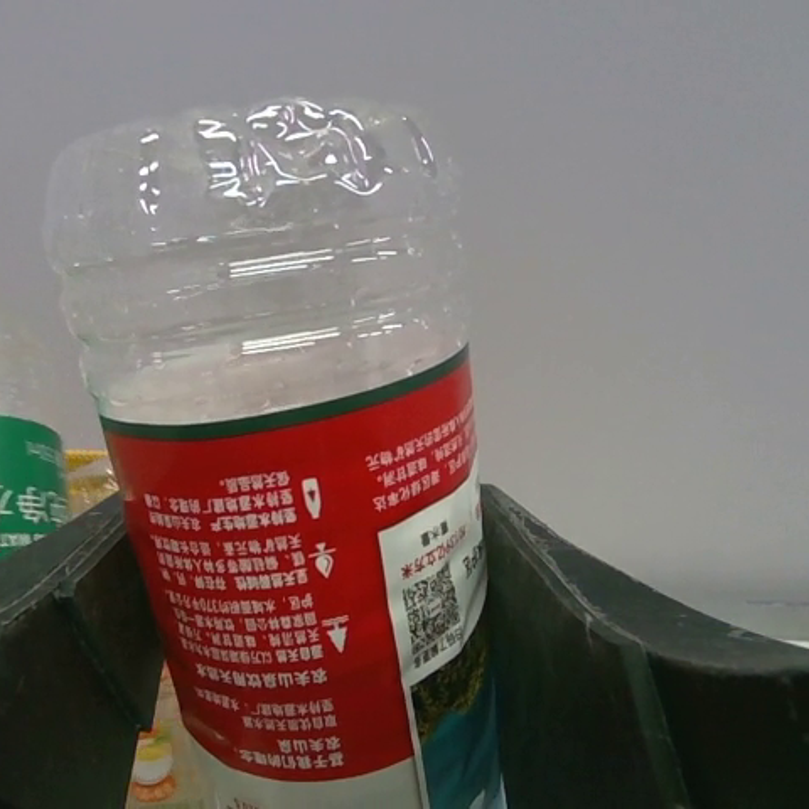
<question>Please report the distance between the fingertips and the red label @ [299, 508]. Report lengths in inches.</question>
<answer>2.2 inches in a straight line.</answer>
